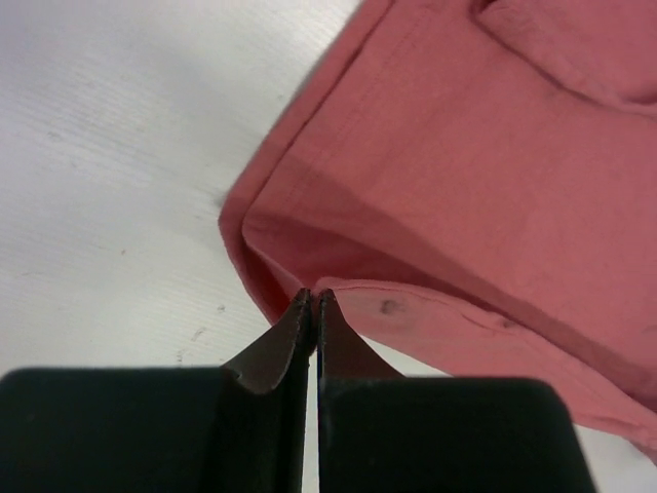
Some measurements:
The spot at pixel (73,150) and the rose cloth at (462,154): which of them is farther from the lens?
The rose cloth at (462,154).
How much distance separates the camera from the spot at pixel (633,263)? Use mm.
Approx. 302 mm.
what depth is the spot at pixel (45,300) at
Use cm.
Approx. 20.5 cm.
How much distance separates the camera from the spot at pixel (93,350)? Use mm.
Approx. 227 mm.
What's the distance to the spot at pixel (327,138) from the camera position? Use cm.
Approx. 19.9 cm.
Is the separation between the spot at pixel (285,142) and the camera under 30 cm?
Yep.
